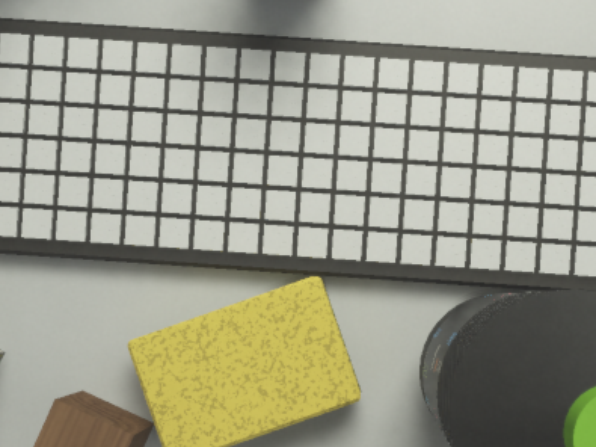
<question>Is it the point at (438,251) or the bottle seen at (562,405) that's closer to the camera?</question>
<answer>The bottle seen at (562,405)</answer>
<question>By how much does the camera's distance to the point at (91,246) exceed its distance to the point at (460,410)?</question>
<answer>23.8 centimeters</answer>
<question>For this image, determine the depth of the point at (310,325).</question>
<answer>59.8 centimeters</answer>
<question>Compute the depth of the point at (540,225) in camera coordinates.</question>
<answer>61.8 centimeters</answer>
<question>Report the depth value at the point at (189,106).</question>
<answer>63.0 centimeters</answer>
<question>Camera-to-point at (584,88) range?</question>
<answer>62.2 centimeters</answer>
